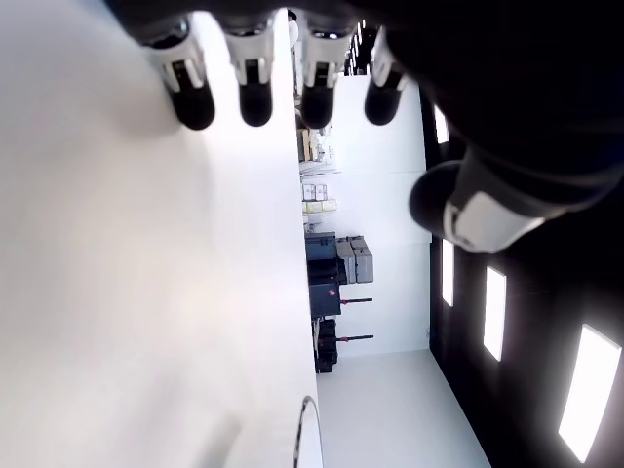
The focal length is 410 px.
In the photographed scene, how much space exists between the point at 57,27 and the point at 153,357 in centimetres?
9.4

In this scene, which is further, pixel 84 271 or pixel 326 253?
pixel 326 253

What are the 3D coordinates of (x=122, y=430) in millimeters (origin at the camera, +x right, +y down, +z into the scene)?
(-49, 50, 87)

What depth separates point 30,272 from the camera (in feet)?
0.204

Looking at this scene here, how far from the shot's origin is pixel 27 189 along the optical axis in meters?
0.061

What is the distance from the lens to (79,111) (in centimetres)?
7.7

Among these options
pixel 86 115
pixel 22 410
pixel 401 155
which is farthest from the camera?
pixel 401 155

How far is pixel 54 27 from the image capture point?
6.2cm

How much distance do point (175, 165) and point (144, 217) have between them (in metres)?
0.028

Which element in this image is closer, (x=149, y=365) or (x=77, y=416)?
(x=77, y=416)

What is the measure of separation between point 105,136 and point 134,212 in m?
0.024

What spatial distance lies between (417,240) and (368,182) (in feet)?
2.478

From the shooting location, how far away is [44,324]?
6.5 cm

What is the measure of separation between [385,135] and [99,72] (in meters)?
3.835

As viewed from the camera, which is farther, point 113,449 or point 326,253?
point 326,253

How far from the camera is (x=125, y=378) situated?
0.093 m

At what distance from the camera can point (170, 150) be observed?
12.8 centimetres

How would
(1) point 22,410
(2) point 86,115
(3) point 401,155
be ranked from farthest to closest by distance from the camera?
(3) point 401,155 → (2) point 86,115 → (1) point 22,410

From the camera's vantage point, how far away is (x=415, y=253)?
3.999 metres

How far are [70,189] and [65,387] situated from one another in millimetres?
43

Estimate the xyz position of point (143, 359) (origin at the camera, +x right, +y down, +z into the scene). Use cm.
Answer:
(-4.7, 3.5, 10.4)

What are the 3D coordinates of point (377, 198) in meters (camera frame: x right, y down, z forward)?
(0.650, -0.360, 3.885)

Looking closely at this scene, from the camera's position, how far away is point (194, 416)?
13.6 cm
